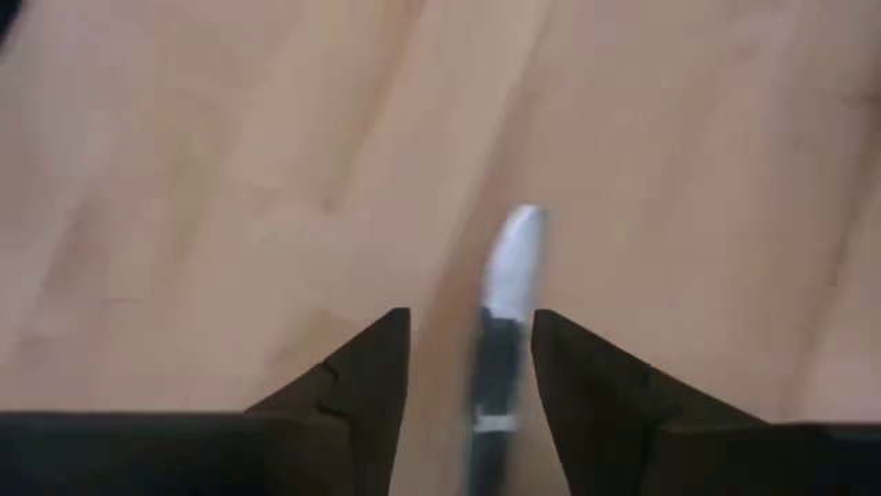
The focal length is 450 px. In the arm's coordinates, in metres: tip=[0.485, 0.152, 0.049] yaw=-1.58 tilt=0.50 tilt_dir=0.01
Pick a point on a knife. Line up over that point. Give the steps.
Knife: at (503, 310)
Going straight down, the gripper lands at: (467, 321)
Offset right in the image: about 0.013 m
Offset up in the image: about 0.004 m
Image right, in the arm's axes = (cos(yaw), sin(yaw)) = (cos(-1.58), sin(-1.58)) = (-0.009, -1.000)
Image up, in the arm's axes = (-sin(yaw), cos(yaw)) = (1.000, -0.009)
Move = offset right * image right + offset up * image up = 0.013 * (-0.009, -1.000) + 0.004 * (1.000, -0.009) = (0.004, -0.013) m
New position = tip + move = (0.485, 0.152) + (0.004, -0.013) = (0.489, 0.139) m
Distance to move = sqrt(0.004^2 + (-0.013)^2) = 0.014 m
Lined up to begin with (within 0.02 m)? 0.014 < 0.02, so yes
